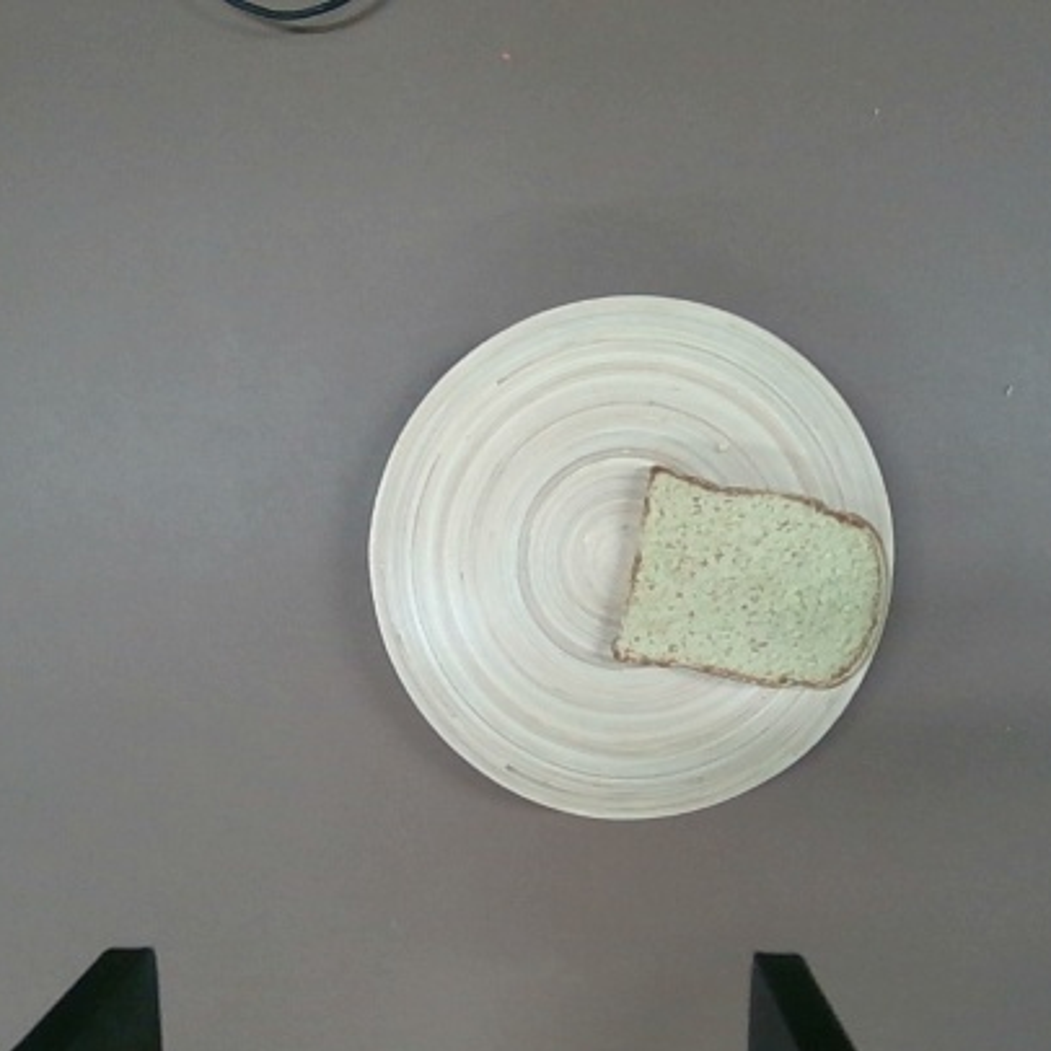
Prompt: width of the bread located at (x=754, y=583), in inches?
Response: About 5.7 in.

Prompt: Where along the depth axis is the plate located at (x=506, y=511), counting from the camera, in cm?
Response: About 60.7 cm.

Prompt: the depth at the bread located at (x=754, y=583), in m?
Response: About 0.583 m.

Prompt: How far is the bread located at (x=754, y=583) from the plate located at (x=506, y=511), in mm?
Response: About 153 mm.

